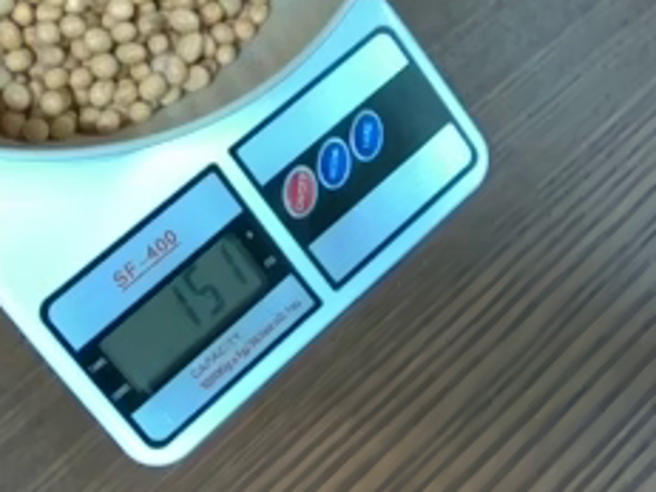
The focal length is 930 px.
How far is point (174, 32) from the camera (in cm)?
23.8
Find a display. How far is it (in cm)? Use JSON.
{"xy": [171, 322], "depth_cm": 27.2}
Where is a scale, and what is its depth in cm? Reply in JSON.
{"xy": [171, 260], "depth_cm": 27.2}
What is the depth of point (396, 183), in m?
0.296
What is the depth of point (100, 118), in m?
0.235
